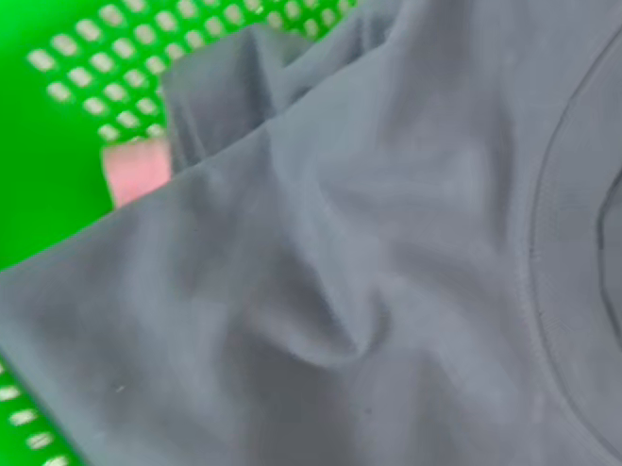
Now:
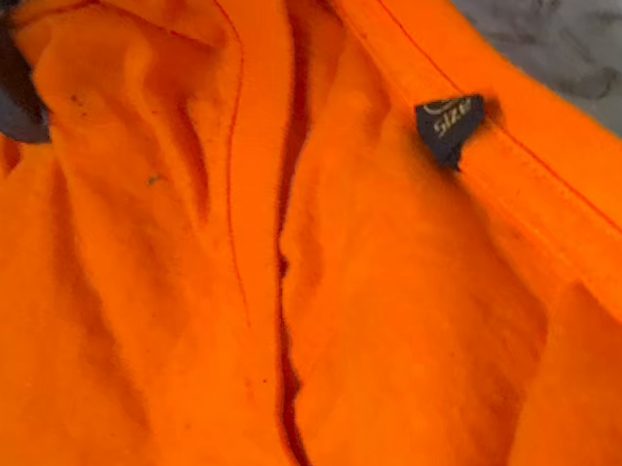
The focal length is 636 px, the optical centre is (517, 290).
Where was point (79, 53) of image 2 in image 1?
out of view
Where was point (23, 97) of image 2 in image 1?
moved
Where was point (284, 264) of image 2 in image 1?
out of view
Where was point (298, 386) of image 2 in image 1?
out of view
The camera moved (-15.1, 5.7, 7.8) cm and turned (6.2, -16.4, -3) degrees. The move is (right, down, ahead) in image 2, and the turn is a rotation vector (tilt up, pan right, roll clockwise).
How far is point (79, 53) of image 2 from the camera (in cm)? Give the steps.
In image 1: out of view, so can't triangulate
Estimated depth ≈ 14.8 cm
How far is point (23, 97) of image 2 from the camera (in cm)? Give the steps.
In image 1: it moved, so can't triangulate
Estimated depth ≈ 14.6 cm
